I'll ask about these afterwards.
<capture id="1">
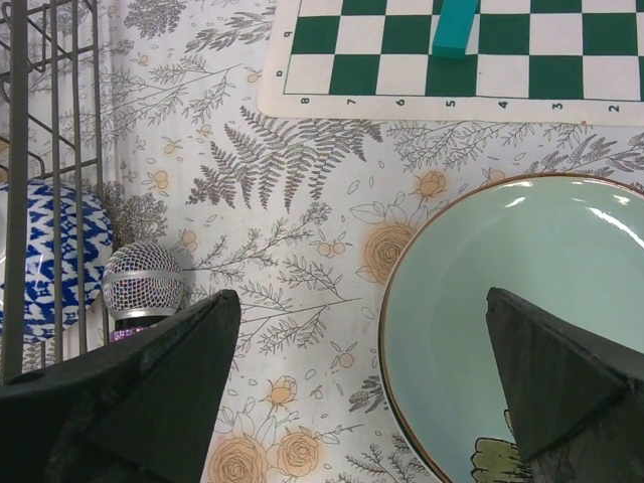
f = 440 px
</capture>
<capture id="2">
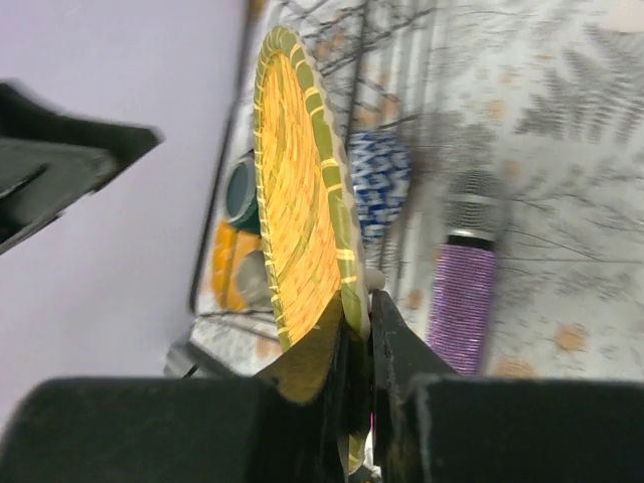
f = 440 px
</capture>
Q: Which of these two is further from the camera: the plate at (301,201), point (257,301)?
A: point (257,301)
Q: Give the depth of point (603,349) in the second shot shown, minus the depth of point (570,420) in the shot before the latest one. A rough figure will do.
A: 16 centimeters
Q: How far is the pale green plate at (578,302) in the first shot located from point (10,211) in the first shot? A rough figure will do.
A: about 32 centimeters
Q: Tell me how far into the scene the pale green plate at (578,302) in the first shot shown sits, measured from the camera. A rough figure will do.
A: about 26 centimeters
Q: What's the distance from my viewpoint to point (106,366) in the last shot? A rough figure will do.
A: about 81 centimeters
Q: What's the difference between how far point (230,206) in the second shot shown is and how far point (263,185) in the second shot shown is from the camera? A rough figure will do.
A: about 20 centimeters
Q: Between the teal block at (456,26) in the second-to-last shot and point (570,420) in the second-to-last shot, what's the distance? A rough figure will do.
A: about 31 centimeters
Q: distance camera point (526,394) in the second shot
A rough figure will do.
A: about 3 centimeters
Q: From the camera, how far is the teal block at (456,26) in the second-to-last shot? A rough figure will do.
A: about 32 centimeters
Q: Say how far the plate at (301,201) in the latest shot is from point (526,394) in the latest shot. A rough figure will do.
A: about 18 centimeters
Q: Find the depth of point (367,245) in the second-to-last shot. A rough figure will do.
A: about 30 centimeters
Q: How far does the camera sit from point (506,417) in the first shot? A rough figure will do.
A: about 24 centimeters
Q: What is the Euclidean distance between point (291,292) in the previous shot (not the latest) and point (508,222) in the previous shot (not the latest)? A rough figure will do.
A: about 15 centimeters
